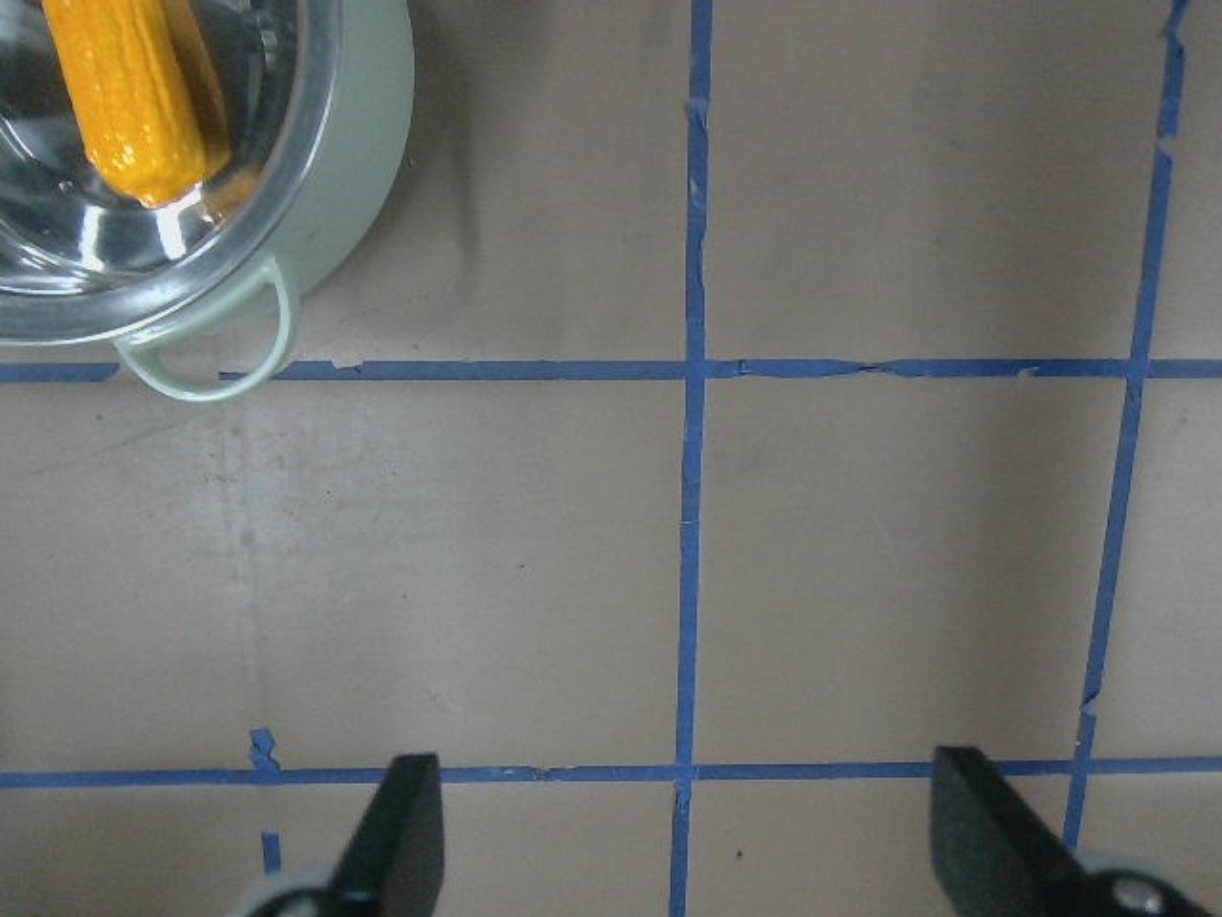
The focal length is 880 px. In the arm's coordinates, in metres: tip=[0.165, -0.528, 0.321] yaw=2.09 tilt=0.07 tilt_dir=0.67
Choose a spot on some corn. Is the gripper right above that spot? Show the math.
Corn: at (134, 56)
Where the gripper would land: (633, 472)
Error right in the picture ~ -0.196 m
Error up in the picture ~ 0.187 m
Picture right, in the arm's axes = (cos(yaw), sin(yaw)) = (cos(2.09), sin(2.09)) = (-0.496, 0.868)
Picture up, in the arm's axes = (-sin(yaw), cos(yaw)) = (-0.868, -0.496)
Move = error right * picture right + error up * picture up = -0.196 * (-0.496, 0.868) + 0.187 * (-0.868, -0.496) = (-0.065, -0.263) m
Goal = tip + move = (0.165, -0.528) + (-0.065, -0.263) = (0.100, -0.791) m
Length of the move = sqrt((-0.065)**2 + (-0.263)**2) = 0.271 m
Lined up (within 0.02 m)? 0.271 >= 0.02, so no
